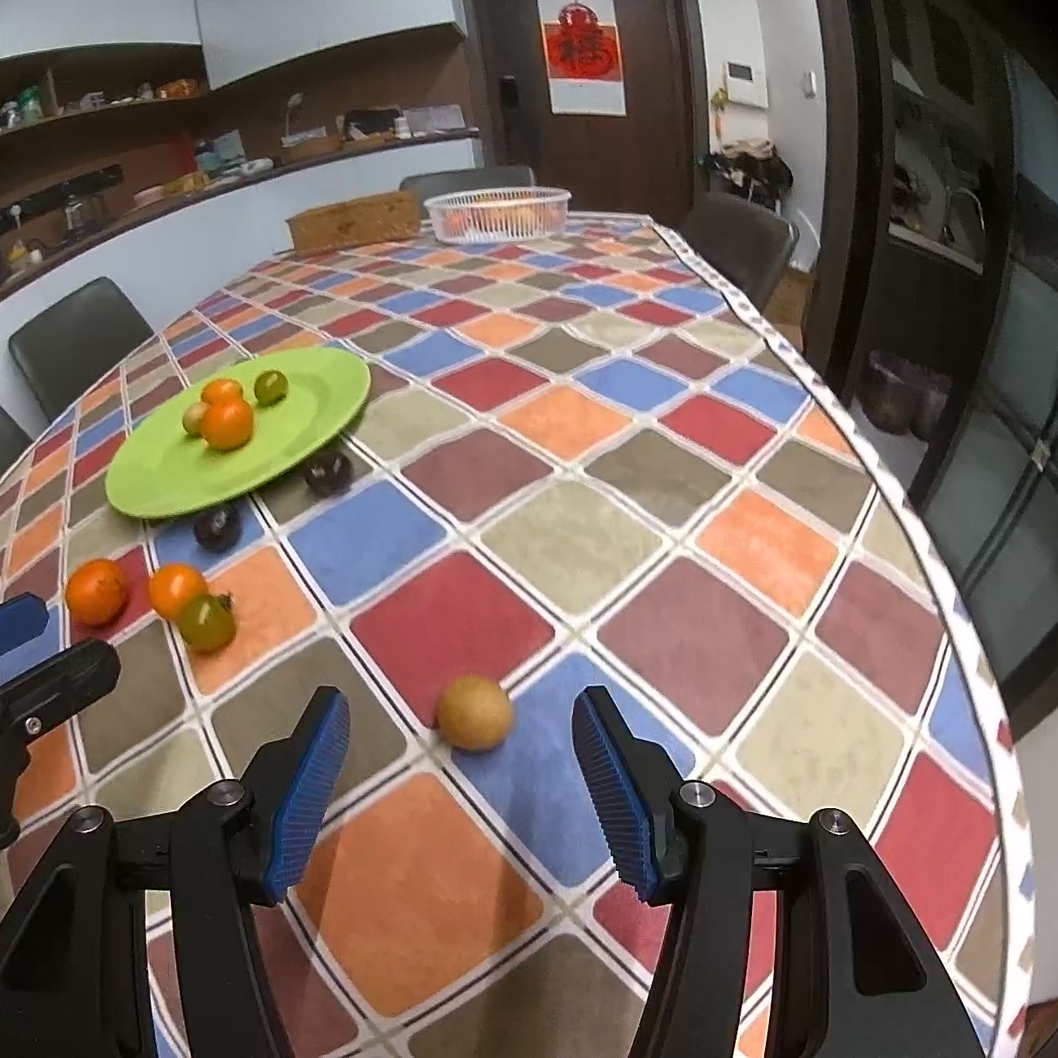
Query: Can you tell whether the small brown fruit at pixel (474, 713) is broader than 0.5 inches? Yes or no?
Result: yes
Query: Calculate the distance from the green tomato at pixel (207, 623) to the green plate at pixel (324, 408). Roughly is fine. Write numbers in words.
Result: seven inches
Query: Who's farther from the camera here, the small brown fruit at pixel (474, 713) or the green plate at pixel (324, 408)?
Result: the green plate
